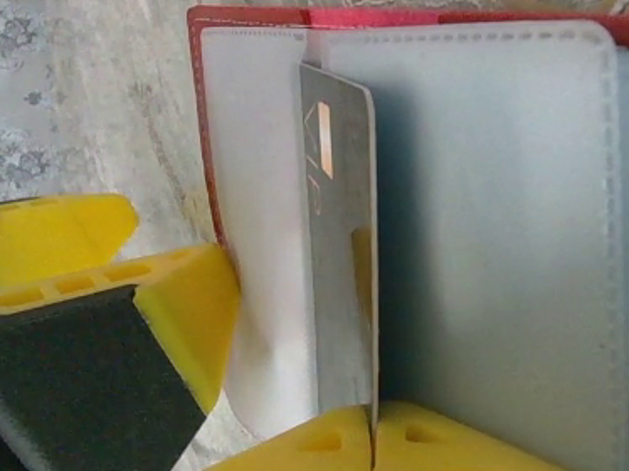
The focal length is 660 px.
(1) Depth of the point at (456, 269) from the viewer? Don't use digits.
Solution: Eight centimetres.
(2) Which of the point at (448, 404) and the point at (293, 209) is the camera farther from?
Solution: The point at (293, 209).
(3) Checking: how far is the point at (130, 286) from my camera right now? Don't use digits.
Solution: Fifteen centimetres.
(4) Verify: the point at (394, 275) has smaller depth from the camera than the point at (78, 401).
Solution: Yes.
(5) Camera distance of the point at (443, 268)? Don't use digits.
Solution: Nine centimetres.
